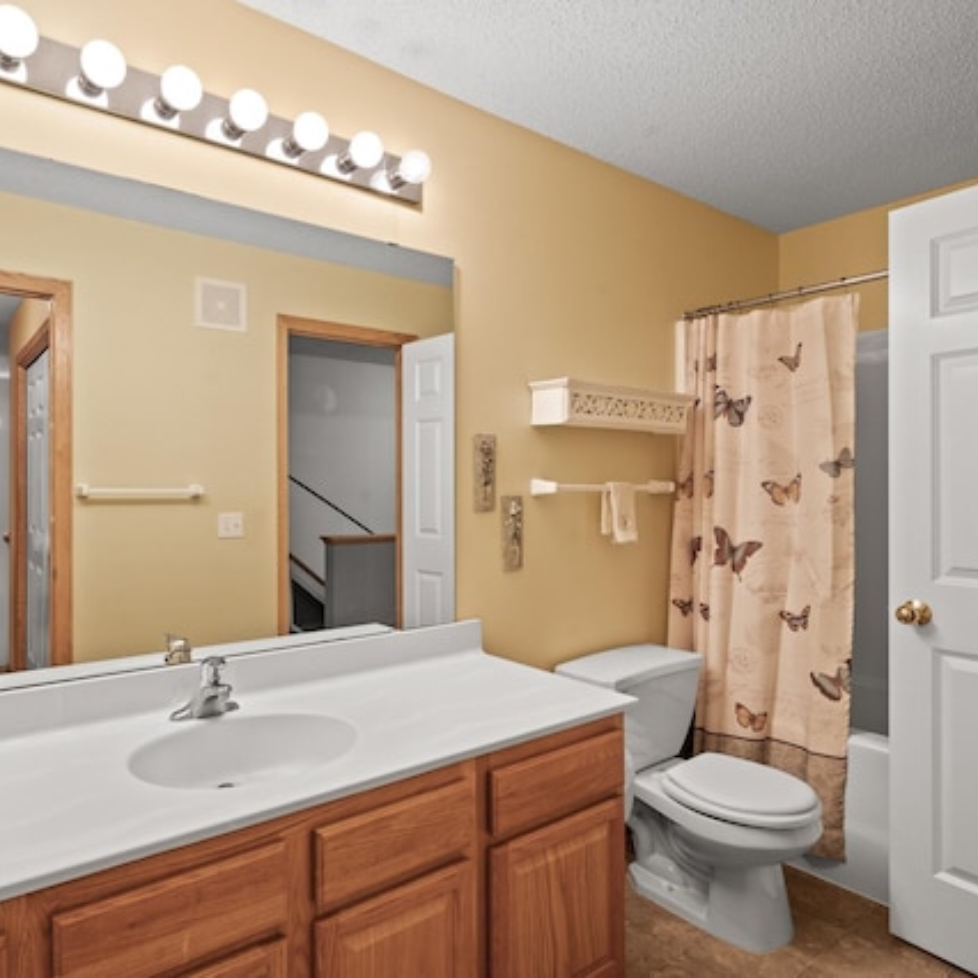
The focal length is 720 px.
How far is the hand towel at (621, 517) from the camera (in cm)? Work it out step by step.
Endpoints: (619, 482), (618, 544)
Actual size ≈ 20.7 cm
Size in pixels = sqrt((619 - 618)^2 + (544 - 482)^2) = 62 px
Depth = focal length * actual size / size in pixels = 720 * 20.7 / 62 = 240.4 cm
